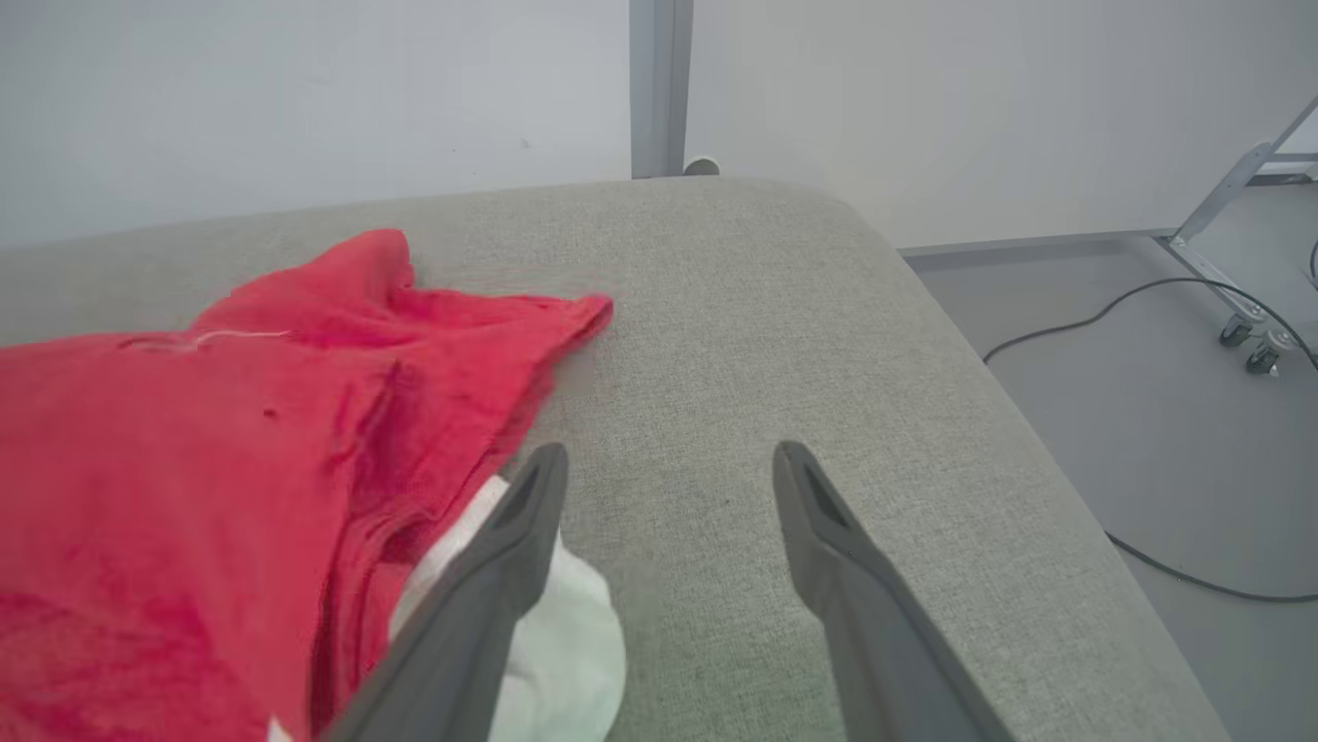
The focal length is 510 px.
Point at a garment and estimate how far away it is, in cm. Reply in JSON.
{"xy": [207, 433], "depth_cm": 15.9}
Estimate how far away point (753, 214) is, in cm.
32.0
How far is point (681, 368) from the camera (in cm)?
23.2
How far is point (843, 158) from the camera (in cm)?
57.1
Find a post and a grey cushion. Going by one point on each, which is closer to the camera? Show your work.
Post: pixel (658, 82), depth ≈ 45.4 cm
Grey cushion: pixel (783, 310), depth ≈ 26.0 cm
Comparison: 26.0 < 45.4
Closer: grey cushion
